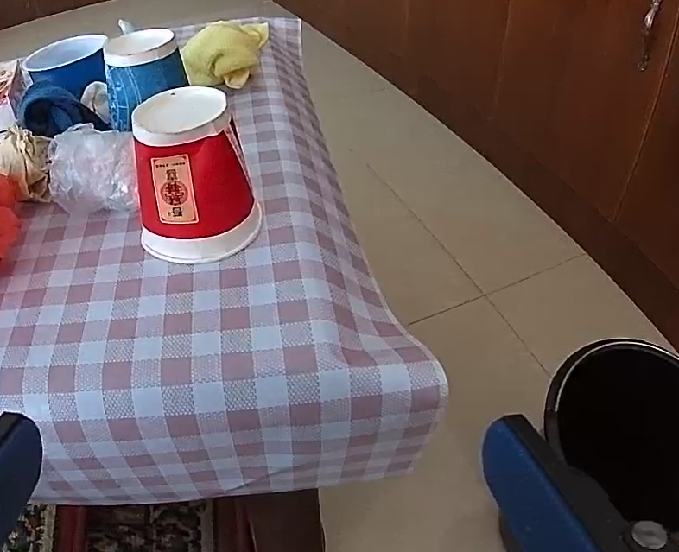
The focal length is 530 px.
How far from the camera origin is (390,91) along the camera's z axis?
1467 millimetres

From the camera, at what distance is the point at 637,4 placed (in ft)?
2.217

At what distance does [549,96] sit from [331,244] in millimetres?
827

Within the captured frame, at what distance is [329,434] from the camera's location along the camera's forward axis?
0.842 ft

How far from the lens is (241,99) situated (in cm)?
43.3

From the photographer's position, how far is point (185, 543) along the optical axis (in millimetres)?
495

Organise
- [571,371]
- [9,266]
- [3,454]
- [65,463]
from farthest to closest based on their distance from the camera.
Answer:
[571,371] > [9,266] > [65,463] > [3,454]

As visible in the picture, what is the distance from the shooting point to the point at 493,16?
99.9 centimetres

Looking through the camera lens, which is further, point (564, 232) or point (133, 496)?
point (564, 232)

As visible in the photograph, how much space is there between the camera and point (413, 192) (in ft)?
3.667

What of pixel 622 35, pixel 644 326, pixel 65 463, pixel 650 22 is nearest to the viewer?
pixel 65 463

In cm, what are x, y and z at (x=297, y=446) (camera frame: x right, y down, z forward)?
(-2.0, 8.7, 26.2)

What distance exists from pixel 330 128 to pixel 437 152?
0.908 feet

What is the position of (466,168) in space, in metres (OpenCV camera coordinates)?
(0.298, -0.246, 1.192)

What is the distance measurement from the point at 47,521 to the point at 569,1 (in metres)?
1.113

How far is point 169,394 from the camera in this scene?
0.233 meters

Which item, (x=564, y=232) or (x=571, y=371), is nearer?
(x=571, y=371)

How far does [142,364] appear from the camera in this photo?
23.8 cm

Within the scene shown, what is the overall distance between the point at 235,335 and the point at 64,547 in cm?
41.3

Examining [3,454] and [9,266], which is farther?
[9,266]

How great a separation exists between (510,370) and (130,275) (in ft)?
2.182

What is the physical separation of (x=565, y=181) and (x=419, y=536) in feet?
2.387

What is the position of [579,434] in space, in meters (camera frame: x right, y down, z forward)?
(0.328, 0.210, 0.642)
